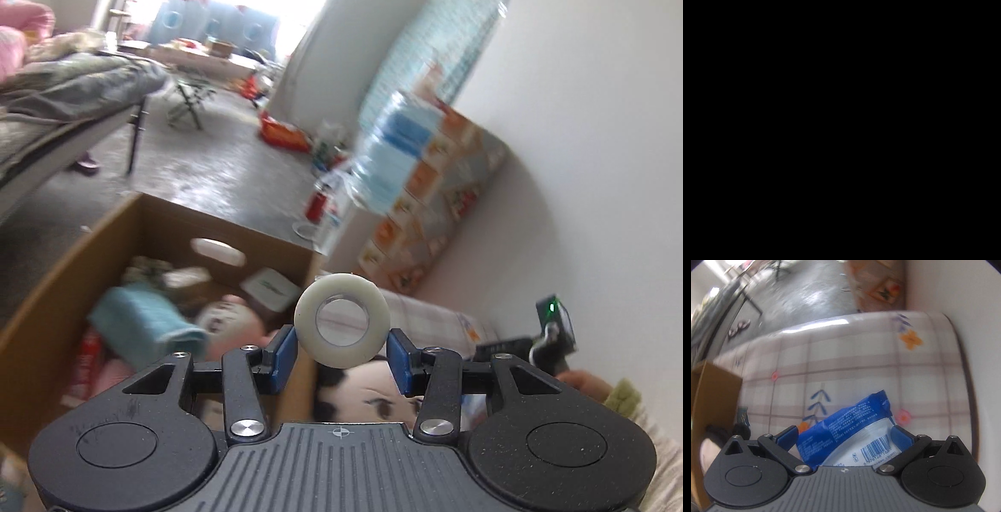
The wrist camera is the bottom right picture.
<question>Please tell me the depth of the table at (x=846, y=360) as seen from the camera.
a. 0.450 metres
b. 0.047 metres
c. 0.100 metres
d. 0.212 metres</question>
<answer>d</answer>
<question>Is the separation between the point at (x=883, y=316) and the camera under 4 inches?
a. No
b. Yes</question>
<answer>a</answer>
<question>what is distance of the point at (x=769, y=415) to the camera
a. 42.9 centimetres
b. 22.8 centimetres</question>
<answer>b</answer>
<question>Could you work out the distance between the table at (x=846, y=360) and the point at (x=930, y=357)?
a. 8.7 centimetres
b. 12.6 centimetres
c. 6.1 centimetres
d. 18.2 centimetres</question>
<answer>b</answer>
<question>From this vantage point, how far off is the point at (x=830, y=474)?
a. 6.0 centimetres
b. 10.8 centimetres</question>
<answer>a</answer>
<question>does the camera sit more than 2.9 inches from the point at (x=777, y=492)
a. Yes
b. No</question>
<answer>b</answer>
